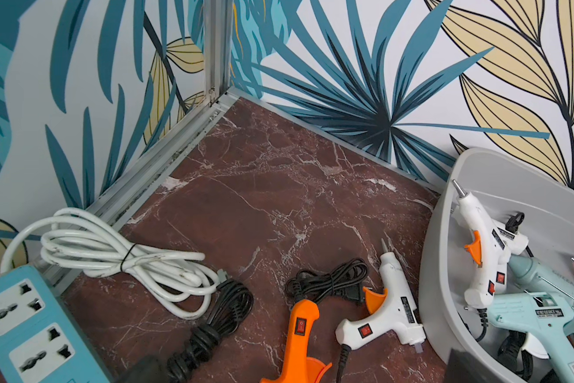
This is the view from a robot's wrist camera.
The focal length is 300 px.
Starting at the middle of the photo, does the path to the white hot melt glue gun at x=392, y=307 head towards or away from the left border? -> away from
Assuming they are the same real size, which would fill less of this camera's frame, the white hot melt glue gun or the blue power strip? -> the white hot melt glue gun
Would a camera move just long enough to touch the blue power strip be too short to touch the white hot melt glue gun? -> yes
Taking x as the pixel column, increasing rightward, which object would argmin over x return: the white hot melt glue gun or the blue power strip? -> the blue power strip
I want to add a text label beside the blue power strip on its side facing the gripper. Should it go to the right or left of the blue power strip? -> right
